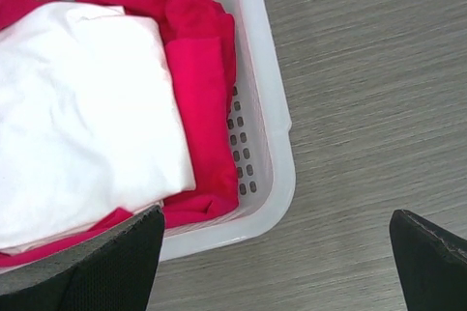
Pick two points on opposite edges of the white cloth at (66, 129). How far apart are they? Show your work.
Physical size: about 18.9 cm
Edges: (38, 8), (89, 226)
Apparent size = sqrt((89 - 38)^2 + (226 - 8)^2) = 224 px
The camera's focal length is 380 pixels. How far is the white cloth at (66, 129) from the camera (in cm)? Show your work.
Depth = focal length * physical size / apparent size = 380 * 18.9 / 224 = 32.1 cm
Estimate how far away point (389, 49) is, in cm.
35.1
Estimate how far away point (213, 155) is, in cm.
31.5
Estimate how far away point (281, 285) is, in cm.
32.0
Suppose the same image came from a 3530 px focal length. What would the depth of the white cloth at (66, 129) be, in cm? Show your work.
Depth = focal length * physical size / apparent size = 3530 * 18.9 / 224 = 297.8 cm
